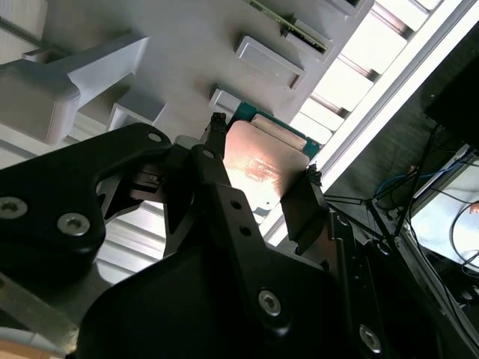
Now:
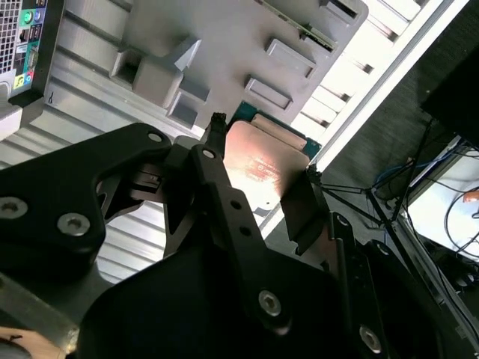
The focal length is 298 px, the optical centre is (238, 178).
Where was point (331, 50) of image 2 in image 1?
[324, 51]
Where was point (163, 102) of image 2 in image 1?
[47, 135]
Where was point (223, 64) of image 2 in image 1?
[180, 70]
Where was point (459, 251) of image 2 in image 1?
[465, 264]
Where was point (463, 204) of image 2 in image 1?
[470, 215]
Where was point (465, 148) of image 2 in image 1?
[472, 157]
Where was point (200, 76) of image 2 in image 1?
[152, 86]
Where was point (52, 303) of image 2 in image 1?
on the gripper
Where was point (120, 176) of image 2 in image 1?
on the gripper
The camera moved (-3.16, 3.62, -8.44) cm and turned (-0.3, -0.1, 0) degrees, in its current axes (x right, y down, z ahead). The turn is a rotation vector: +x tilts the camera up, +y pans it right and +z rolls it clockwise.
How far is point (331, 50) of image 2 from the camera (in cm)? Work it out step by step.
Match in image 1: (324, 51)
Lens distortion: small
Corrected for the turn = (324, 51) rotated by (0.3, 0.1, 0) degrees = (325, 49)
Shift in x = 325 - 331 = -6 px, too small to triangulate
Depth ≈ 30.4 cm
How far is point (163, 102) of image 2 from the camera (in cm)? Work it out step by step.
Match in image 1: (47, 135)
Lens distortion: small
Corrected for the turn = (47, 135) rotated by (0.3, 0.1, 0) degrees = (48, 133)
Shift in x = 48 - 163 = -115 px
Pixels from centre = 48 - 238 = -190 px
Depth = (focal length · move right - pixels from centre · move ahead) / shift = (298 · (-3.16) - (-190) · (-8.44)) / (-115) = (-941.68 - 1603.6) / (-115) = -2545.28 / (-115) = 22.1 cm
